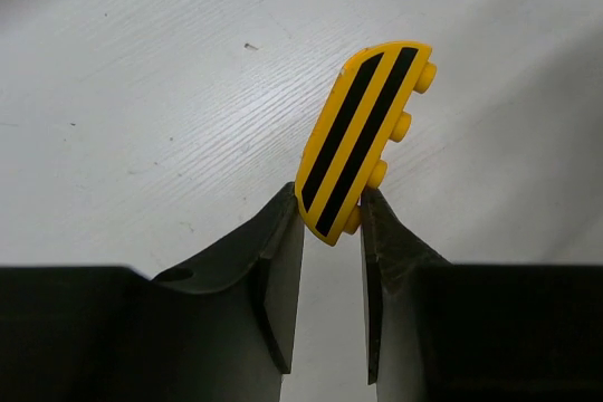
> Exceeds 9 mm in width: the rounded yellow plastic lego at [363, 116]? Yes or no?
Yes
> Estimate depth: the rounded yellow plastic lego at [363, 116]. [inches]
The depth is 4.8 in.
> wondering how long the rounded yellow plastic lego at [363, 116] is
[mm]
Around 59 mm long.
